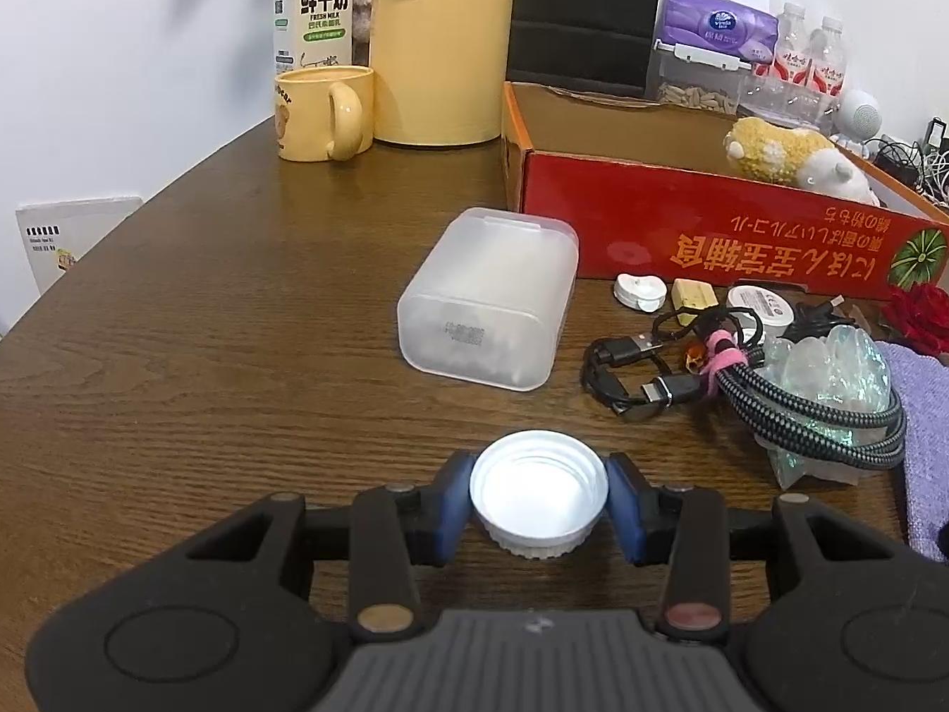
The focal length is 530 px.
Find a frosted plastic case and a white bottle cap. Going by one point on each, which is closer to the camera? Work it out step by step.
Frosted plastic case: pixel (480, 313), depth ≈ 19.6 cm
White bottle cap: pixel (539, 485), depth ≈ 14.3 cm
Comparison: 14.3 < 19.6
Answer: white bottle cap
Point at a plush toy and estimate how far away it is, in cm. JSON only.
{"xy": [797, 157], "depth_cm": 37.6}
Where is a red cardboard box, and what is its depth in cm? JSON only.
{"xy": [641, 180], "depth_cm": 25.7}
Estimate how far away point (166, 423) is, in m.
0.174
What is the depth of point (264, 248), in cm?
29.3
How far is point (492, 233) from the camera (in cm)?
23.4
